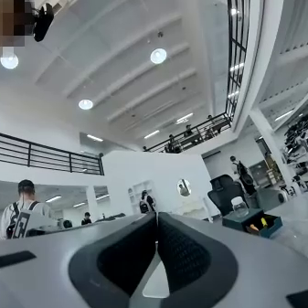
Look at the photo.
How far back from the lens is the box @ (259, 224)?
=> About 574 millimetres from the camera.
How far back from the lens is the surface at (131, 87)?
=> About 5855 millimetres from the camera.
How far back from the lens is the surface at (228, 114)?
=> About 5630 millimetres from the camera.
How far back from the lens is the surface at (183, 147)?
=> About 6434 millimetres from the camera.
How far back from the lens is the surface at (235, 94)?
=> About 3912 millimetres from the camera.
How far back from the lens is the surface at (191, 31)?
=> About 3771 millimetres from the camera.
